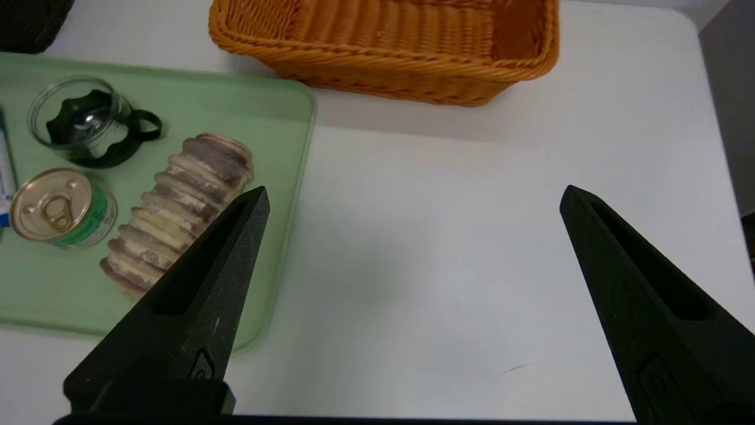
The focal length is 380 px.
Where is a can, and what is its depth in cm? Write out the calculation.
Pixel: (63, 208)
Opposite edges: (54, 245), (74, 170)
Apparent size = sqrt((74 - 54)^2 + (245 - 170)^2) = 78 px
True size ≈ 6.6 cm
Depth = focal length * true size / apparent size = 380 * 6.6 / 78 = 32.2 cm
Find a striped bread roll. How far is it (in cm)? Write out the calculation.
Pixel: (205, 177)
Opposite edges: (109, 276), (237, 141)
Apparent size = sqrt((237 - 109)^2 + (276 - 141)^2) = 186 px
True size ≈ 14.8 cm
Depth = focal length * true size / apparent size = 380 * 14.8 / 186 = 30.2 cm
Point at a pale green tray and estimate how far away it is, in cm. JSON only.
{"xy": [59, 294], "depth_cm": 32.4}
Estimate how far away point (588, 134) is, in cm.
37.9
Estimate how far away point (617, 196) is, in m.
0.354
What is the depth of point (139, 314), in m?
0.071
